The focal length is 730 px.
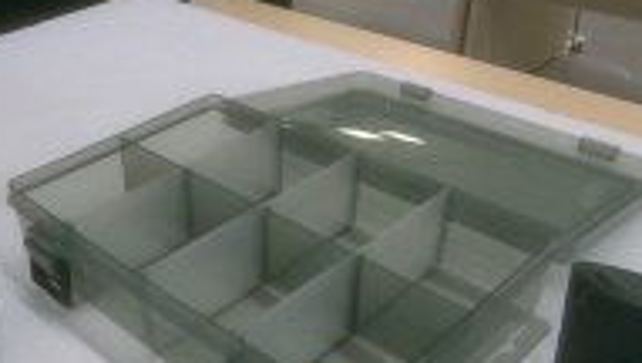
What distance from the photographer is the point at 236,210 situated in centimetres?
31.4

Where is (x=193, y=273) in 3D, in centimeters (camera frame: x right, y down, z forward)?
(-5.0, 3.6, 28.0)

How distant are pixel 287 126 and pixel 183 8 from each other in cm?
32.7

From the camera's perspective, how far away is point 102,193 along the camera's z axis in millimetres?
352

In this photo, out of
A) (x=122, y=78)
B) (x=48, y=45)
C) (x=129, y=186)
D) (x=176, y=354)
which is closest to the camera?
(x=176, y=354)

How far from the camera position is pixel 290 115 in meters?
0.443

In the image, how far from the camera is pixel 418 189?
1.088 ft

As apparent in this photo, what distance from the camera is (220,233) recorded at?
0.285 meters

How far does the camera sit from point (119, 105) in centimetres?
47.9

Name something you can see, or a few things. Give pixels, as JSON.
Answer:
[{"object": "box", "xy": [304, 260]}]

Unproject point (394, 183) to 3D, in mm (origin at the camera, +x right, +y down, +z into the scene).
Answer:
(32, 1, 338)

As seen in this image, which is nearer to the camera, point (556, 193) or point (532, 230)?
point (532, 230)

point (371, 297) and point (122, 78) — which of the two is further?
point (122, 78)

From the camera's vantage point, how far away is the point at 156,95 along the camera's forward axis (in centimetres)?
49.5

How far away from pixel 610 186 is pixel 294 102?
0.584 ft

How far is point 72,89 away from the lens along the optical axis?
49.8 centimetres

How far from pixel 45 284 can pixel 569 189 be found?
0.265 metres

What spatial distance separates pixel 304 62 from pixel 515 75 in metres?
0.165
